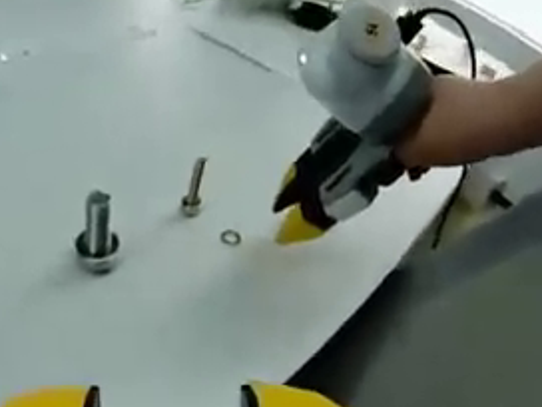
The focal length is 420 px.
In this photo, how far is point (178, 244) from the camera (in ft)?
1.181

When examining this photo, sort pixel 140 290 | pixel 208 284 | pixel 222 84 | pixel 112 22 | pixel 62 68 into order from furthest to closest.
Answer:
pixel 112 22, pixel 222 84, pixel 62 68, pixel 208 284, pixel 140 290

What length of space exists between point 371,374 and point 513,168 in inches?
88.61

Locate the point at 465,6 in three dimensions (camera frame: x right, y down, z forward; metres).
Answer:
(1.422, -1.299, 2.484)

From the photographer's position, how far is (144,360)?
10.64 inches

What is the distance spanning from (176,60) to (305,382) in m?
0.527

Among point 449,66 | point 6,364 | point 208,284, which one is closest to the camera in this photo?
point 6,364

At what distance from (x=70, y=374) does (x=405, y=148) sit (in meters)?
0.269

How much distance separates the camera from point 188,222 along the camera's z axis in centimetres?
38.3

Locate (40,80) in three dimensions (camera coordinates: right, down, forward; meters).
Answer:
(-0.307, -0.172, 0.498)

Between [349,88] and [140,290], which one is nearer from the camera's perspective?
[349,88]

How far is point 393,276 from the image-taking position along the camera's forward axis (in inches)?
16.88

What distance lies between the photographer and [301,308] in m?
0.349

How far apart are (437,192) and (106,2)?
773 mm

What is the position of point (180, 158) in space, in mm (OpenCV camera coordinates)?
(-98, -49, 450)

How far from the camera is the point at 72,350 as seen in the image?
0.256 m

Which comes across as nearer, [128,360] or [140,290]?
[128,360]

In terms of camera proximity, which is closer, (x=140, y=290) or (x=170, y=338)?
(x=170, y=338)

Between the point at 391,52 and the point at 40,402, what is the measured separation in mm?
232

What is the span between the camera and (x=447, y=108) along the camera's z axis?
258 mm

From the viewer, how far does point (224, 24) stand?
847 mm

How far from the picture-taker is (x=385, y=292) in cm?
41.1

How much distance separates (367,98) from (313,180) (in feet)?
0.334
